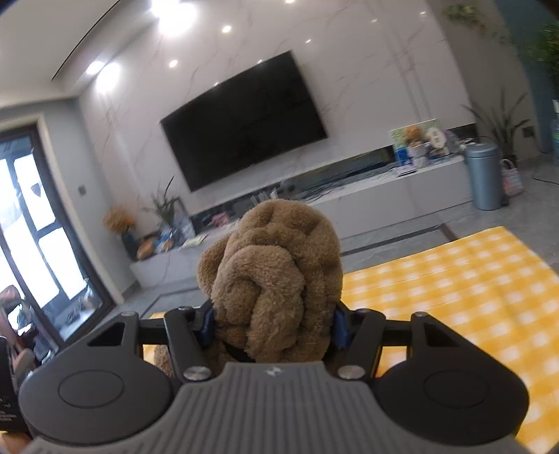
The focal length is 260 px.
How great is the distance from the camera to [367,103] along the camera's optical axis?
1533 mm

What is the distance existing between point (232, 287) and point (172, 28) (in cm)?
240.1

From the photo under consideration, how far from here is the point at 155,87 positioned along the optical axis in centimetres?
177.7

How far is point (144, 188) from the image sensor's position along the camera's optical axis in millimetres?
2189

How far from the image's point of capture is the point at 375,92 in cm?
148.6

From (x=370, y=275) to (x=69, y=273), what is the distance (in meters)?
3.30

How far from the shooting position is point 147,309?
6.270 feet

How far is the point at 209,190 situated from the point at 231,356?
207.6 centimetres

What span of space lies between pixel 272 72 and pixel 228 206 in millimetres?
1099

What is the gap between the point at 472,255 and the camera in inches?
17.77

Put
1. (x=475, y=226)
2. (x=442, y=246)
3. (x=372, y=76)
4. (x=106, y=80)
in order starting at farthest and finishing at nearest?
(x=106, y=80)
(x=372, y=76)
(x=475, y=226)
(x=442, y=246)

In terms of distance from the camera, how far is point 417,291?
1.493 feet

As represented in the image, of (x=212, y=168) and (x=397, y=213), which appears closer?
(x=397, y=213)

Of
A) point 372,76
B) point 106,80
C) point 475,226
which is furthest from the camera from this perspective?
point 106,80

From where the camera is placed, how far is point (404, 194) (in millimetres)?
1495

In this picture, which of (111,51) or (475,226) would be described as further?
(111,51)

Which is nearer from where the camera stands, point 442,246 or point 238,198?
point 442,246

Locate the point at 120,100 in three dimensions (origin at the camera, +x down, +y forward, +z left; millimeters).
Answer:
(-1259, 1879, 1450)

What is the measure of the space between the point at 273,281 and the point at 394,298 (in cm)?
46.0

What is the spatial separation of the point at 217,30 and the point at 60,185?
6.556ft

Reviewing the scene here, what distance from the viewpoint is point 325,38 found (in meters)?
1.39

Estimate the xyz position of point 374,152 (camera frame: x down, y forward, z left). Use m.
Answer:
(-0.575, 1.667, -0.689)

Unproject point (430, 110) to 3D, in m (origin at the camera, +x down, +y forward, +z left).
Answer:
(-0.866, 1.430, -1.080)
